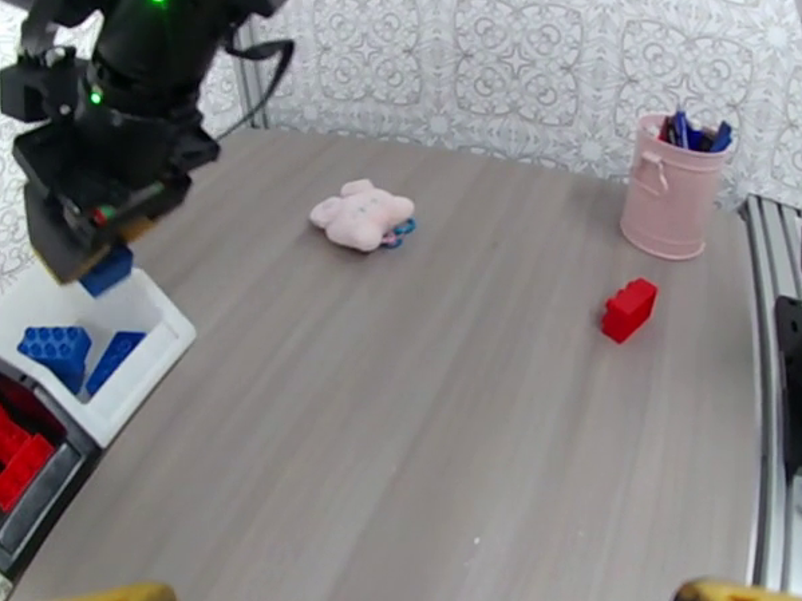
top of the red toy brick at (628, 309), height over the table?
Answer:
29 millimeters
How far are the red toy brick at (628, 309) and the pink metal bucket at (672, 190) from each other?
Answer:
134 millimeters
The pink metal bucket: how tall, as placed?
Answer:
107 millimeters
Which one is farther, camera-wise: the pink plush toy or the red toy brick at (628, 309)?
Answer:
the pink plush toy
